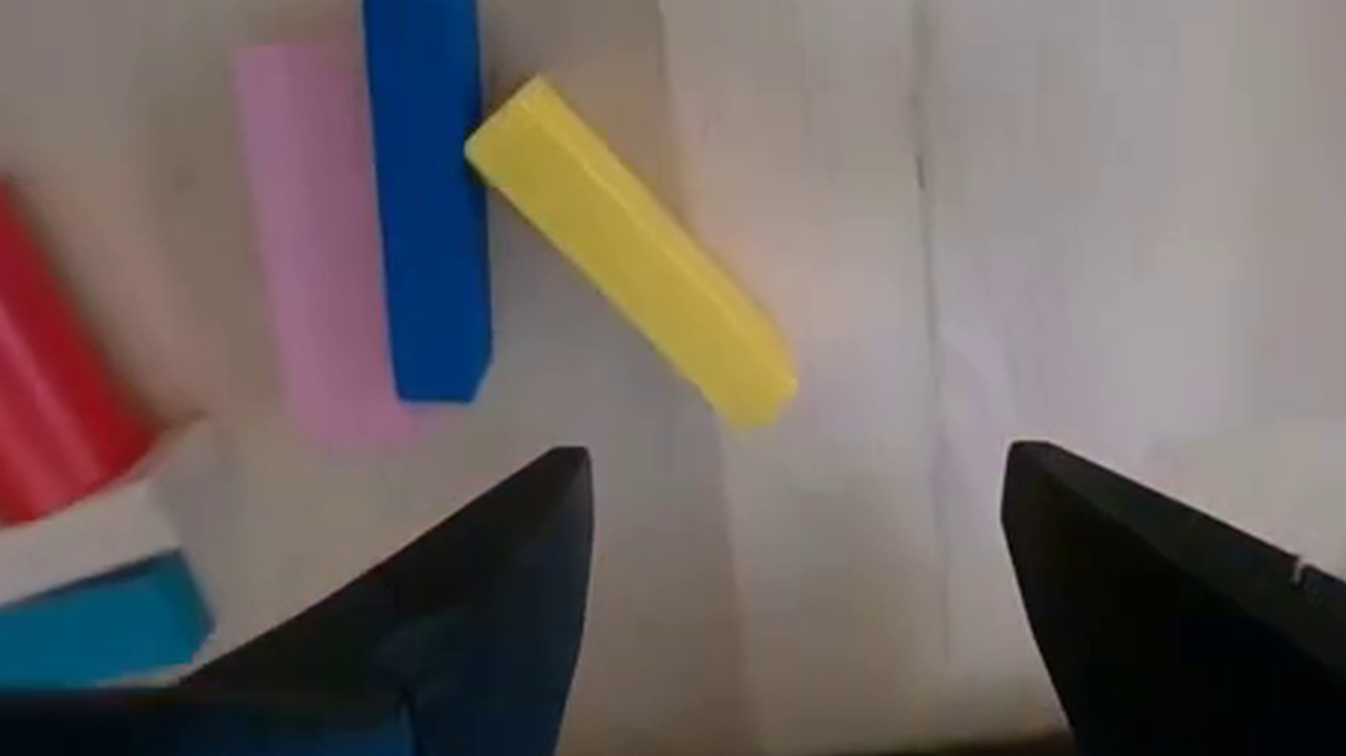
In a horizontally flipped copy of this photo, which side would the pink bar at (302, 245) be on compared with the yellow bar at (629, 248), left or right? right
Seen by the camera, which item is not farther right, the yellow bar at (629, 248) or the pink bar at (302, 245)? the pink bar
